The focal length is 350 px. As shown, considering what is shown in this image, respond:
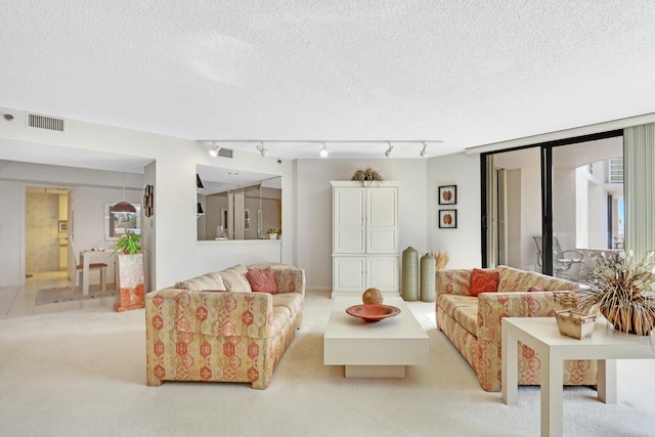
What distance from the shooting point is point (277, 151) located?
6117 millimetres

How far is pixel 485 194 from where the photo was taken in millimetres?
5977

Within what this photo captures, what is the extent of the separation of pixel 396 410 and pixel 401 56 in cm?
253

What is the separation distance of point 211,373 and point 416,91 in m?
3.02

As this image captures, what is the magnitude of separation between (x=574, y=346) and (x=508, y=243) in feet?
13.4

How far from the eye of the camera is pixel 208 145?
5586 millimetres

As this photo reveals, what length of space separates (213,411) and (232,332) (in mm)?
526

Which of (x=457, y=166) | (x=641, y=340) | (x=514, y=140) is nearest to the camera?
(x=641, y=340)

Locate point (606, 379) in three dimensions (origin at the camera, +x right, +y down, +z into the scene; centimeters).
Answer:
(195, 112, 244)

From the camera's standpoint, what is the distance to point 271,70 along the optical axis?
2875 millimetres

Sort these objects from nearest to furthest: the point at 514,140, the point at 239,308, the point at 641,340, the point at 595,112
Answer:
the point at 641,340 < the point at 239,308 < the point at 595,112 < the point at 514,140

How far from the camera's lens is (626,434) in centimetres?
208

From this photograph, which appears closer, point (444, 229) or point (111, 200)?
point (444, 229)

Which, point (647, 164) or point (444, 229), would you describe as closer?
point (647, 164)

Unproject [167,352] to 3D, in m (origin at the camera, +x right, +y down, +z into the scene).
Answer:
(-1.23, 1.03, 2.69)

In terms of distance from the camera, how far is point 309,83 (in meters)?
3.14

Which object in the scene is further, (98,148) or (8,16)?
(98,148)

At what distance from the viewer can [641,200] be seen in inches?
162

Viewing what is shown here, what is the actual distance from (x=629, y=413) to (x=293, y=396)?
7.40ft

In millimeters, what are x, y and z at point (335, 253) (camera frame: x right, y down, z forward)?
(133, 602, 6039)

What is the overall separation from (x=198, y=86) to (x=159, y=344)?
225cm

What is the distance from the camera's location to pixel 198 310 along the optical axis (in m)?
2.62

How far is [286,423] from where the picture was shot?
222 centimetres
